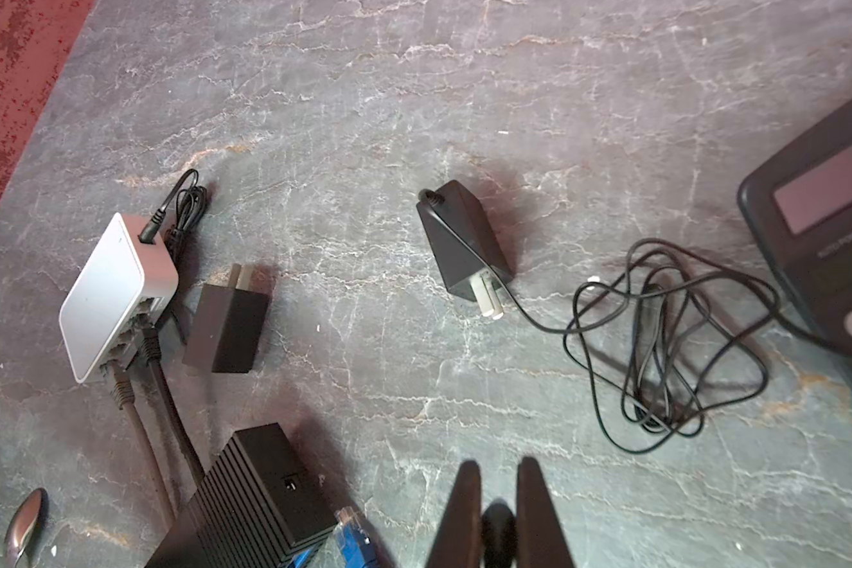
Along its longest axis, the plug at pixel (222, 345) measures 7.5 cm.
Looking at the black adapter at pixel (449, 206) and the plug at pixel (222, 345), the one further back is the plug.
